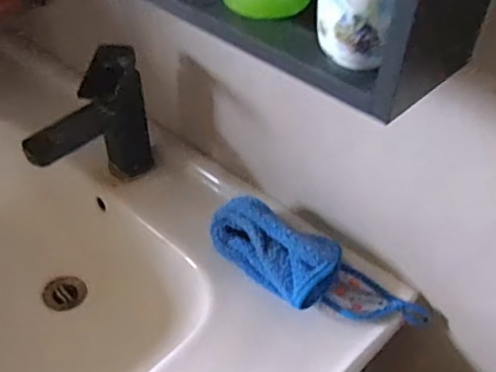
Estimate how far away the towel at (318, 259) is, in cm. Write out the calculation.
Opposite edges: (227, 202), (416, 323)
Actual span ≈ 24.6 cm
Apparent span = √((416 - 227)² + (323 - 202)²) = 224 px
Focal length ≈ 580 px
Depth = focal length × actual span / apparent span = 580 × 24.6 / 224 = 63.7 cm
